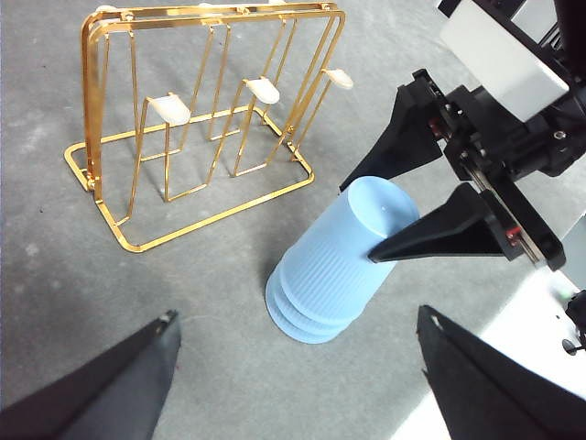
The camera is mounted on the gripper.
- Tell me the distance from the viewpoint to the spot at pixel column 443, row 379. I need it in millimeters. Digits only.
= 103
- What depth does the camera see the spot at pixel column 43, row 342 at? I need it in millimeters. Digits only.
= 299
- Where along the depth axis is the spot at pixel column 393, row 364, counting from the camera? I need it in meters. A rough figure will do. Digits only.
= 0.39
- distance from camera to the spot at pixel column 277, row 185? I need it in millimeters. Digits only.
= 467
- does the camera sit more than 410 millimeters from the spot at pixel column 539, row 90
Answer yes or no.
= No.
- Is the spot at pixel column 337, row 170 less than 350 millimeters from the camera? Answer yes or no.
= No.
